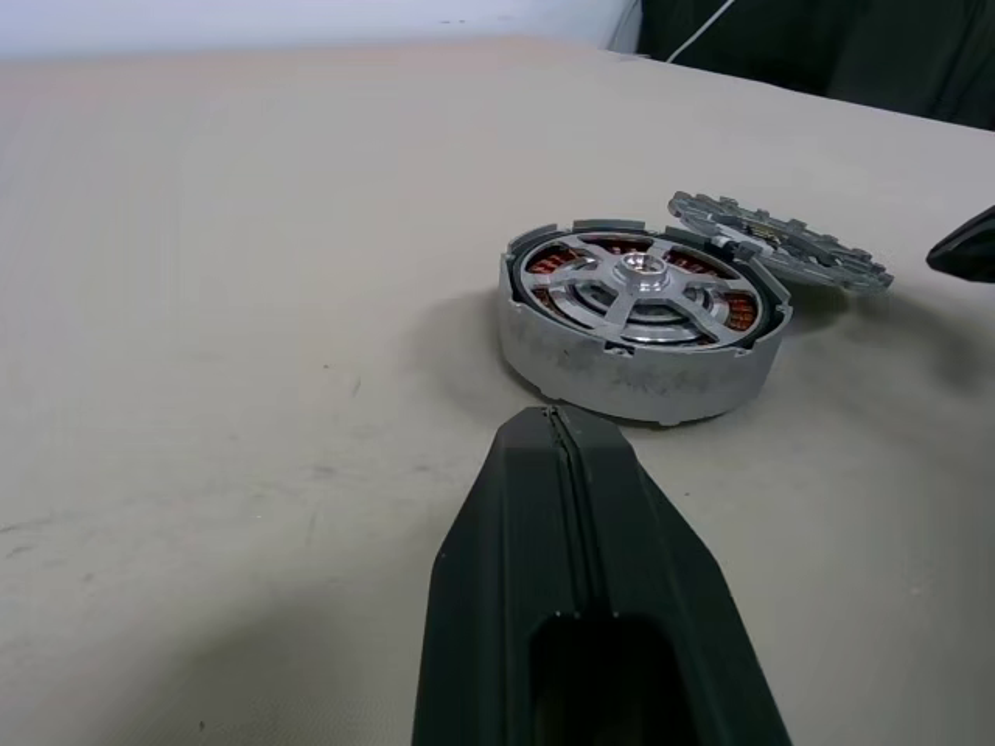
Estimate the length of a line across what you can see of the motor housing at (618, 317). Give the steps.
Actual size ~ 8.2 cm
Edge pixels: (499, 294), (778, 349)
Apparent size = sqrt((778 - 499)**2 + (349 - 294)**2) = 284 px
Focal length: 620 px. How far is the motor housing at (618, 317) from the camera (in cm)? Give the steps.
Depth = focal length * actual size / apparent size = 620 * 8.2 / 284 = 17.9 cm
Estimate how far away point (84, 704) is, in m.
0.104
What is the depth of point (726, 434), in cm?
17.5
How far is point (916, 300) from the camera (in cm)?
25.1
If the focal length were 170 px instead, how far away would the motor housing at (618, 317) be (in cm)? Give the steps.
Depth = focal length * actual size / apparent size = 170 * 8.2 / 284 = 4.9 cm
